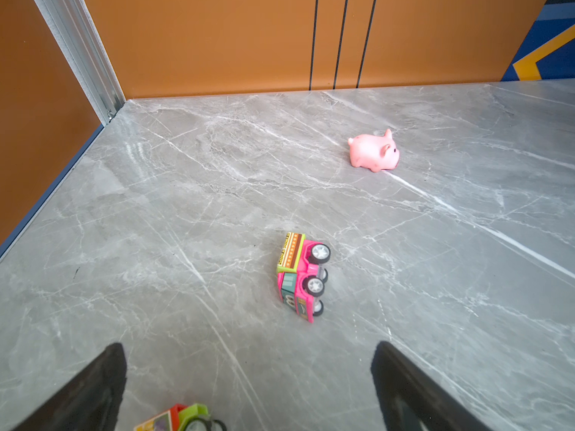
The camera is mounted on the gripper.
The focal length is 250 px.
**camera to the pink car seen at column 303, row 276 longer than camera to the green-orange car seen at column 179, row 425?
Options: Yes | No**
Yes

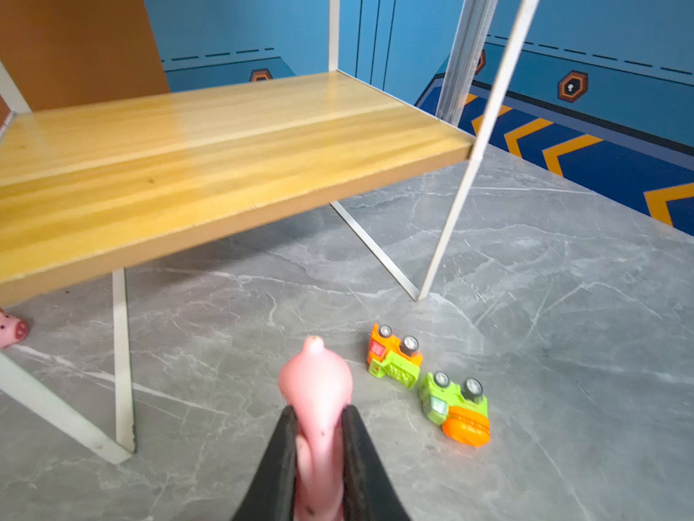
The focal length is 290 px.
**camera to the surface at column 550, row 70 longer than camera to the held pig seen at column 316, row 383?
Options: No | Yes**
Yes

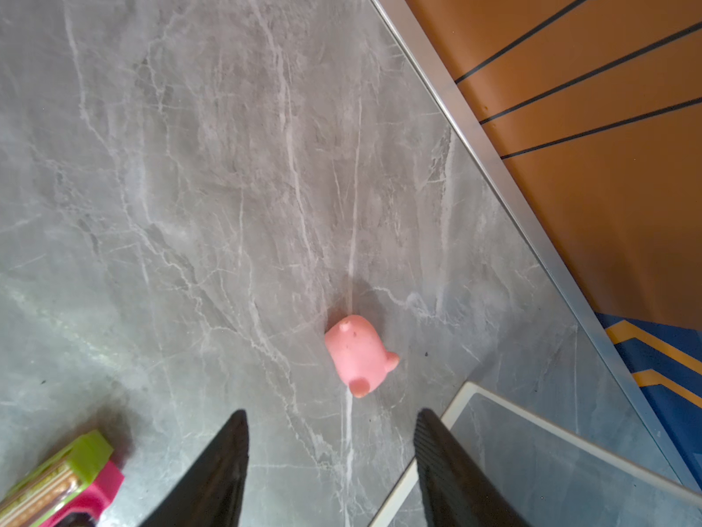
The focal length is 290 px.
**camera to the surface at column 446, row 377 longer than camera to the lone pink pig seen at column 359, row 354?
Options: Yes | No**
Yes

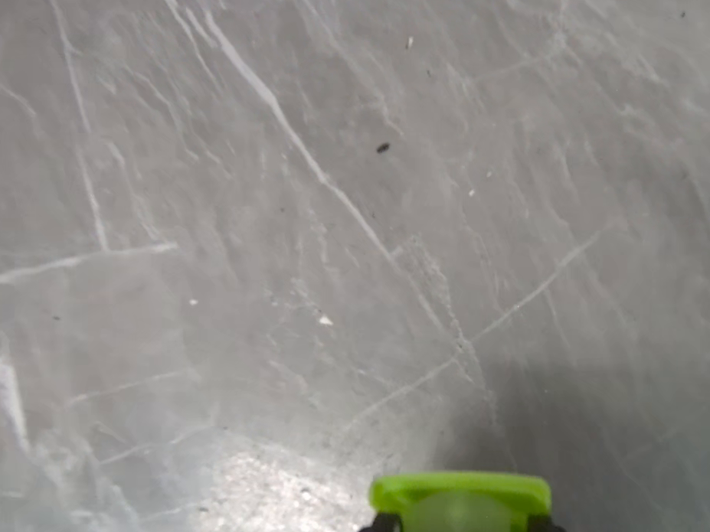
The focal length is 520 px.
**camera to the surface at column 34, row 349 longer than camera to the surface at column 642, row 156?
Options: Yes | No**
Yes

